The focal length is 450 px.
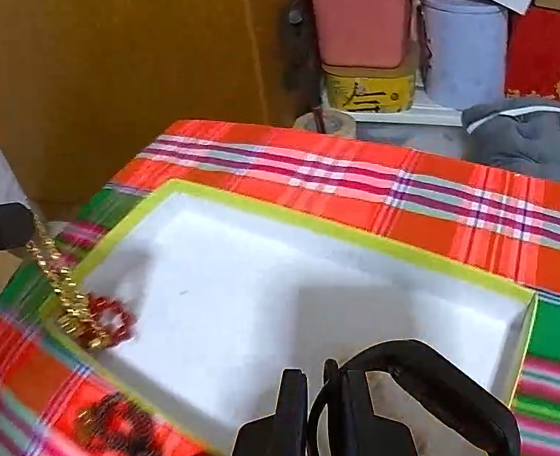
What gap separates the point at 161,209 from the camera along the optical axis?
349mm

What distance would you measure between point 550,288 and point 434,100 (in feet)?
2.64

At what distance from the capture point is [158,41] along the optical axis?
0.73 m

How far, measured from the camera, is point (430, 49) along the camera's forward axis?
90.5 centimetres

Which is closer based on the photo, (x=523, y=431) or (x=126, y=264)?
(x=523, y=431)

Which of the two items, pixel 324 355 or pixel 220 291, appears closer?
pixel 324 355

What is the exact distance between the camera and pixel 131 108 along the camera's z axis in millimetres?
854

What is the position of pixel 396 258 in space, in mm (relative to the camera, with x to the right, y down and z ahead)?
(71, 18, 267)

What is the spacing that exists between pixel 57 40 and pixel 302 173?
2.276 ft

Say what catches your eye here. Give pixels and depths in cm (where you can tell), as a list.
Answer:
- black headband (439,374): 11.7 cm
- red bead bracelet (112,314)
- gold chain (61,287)

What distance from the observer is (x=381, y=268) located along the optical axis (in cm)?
27.8

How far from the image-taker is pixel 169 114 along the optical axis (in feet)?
2.77

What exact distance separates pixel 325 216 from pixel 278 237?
4.5 cm

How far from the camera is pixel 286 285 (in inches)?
11.51

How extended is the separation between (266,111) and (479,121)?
43.0 cm

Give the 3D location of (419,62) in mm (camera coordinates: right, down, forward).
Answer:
(306, -381, 933)

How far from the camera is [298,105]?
952 mm

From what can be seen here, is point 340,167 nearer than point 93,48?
Yes
